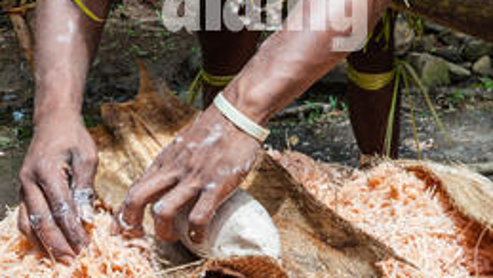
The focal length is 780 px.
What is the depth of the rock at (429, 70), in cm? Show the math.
Edges: (410, 64), (448, 64)
Real size ≈ 19.3 cm
Apparent size = 448 - 410 = 38 px
Distance = focal length · real size / apparent size = 780 · 19.3 / 38 = 396.2 cm
